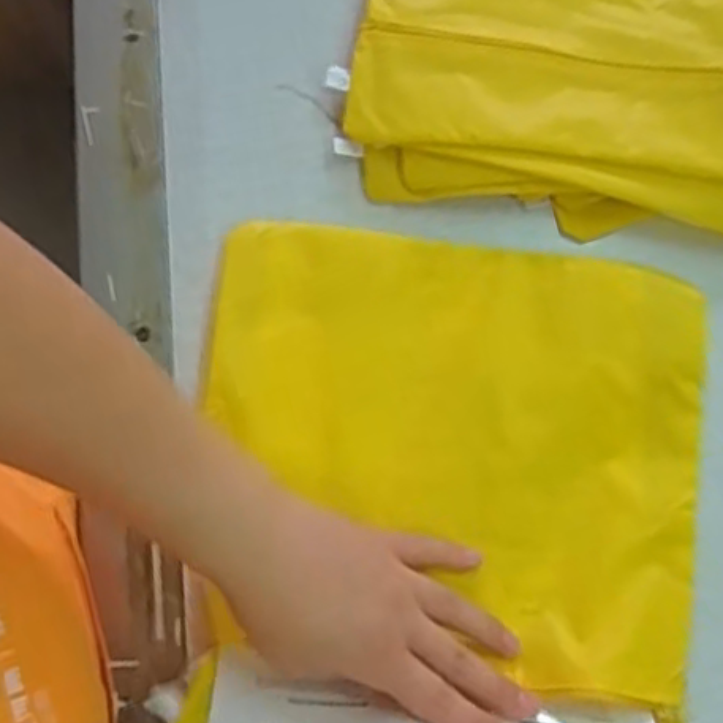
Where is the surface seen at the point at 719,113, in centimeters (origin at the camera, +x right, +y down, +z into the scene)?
(20.8, -14.5, 51.6)

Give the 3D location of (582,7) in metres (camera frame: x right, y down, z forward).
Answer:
(0.135, -0.217, 0.539)

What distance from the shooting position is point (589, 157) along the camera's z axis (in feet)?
1.669

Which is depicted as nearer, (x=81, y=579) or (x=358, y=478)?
(x=81, y=579)

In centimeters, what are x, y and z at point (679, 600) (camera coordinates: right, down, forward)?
(15.7, 11.7, 46.1)

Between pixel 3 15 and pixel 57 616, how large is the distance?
1017mm

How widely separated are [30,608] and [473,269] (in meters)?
0.269

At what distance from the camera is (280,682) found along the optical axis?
450 millimetres

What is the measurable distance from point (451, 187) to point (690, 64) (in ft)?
0.543

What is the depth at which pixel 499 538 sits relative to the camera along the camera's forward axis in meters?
0.485

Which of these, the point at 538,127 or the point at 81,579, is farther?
the point at 538,127

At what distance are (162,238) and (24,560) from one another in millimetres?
187

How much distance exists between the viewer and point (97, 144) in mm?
518

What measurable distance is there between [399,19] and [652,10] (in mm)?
158

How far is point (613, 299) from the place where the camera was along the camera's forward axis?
49.3cm

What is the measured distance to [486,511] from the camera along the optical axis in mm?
488

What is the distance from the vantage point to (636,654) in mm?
455

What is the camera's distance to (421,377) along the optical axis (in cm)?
49.8

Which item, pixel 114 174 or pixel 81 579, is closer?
pixel 81 579

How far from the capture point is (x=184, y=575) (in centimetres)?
47.5

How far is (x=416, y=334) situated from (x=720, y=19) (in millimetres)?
274
